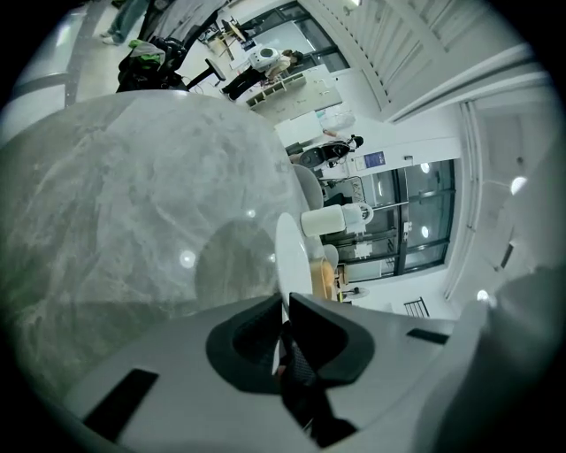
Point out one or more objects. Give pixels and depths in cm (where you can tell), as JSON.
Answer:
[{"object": "table", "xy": [116, 195]}, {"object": "plate", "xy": [289, 251]}, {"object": "jug", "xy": [336, 219], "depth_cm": 36.9}, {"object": "yellow dish", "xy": [321, 278], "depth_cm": 35.2}]

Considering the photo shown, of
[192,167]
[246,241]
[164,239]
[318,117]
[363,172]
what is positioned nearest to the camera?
[164,239]

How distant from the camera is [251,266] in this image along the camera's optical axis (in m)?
0.17

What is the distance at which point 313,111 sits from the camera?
191.3 centimetres

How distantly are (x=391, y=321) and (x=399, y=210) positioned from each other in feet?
13.11

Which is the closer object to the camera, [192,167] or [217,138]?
[192,167]

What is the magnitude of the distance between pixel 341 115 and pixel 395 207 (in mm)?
2489

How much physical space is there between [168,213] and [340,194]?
2.35m

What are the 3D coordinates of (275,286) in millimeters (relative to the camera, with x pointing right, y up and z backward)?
(-12, -97, -213)

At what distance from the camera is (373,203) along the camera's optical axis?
2.91m

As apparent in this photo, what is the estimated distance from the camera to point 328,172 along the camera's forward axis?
2.68 m

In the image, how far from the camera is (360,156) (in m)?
2.37

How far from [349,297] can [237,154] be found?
4.65 metres

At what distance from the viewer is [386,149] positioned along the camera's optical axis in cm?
213.8

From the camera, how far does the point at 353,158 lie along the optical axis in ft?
7.98

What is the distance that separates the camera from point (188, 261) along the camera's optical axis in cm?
10.0

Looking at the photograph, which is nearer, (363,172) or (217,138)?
(217,138)

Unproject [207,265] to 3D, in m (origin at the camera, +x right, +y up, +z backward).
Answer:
(-0.072, -0.036, -0.116)
